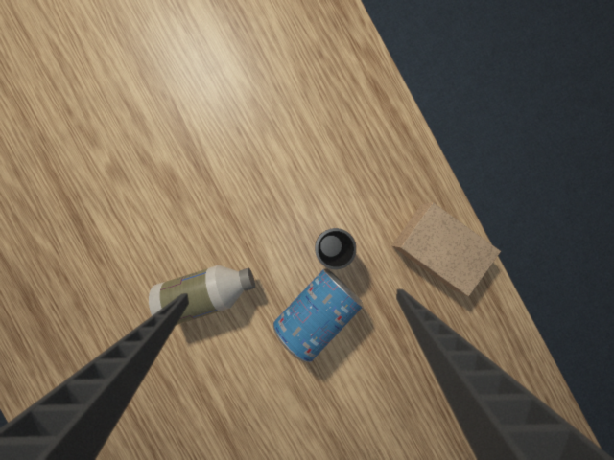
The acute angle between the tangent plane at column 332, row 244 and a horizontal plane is 0 degrees.
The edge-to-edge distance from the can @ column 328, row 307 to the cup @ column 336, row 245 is 0.2 inches.
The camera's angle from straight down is 1 degree.
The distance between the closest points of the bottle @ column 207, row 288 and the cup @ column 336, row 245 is 3.8 inches.
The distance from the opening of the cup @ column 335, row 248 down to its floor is 2.4 inches.
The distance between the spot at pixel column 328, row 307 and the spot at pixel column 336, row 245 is 4.1 inches.
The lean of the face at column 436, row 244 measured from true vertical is 90 degrees.
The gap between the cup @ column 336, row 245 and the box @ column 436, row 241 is 2.6 inches.
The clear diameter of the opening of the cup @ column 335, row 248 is 1.8 inches.
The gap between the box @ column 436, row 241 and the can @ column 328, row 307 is 3.6 inches.
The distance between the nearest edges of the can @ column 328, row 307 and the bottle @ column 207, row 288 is 2.0 inches.
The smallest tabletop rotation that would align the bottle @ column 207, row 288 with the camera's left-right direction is 17 degrees.
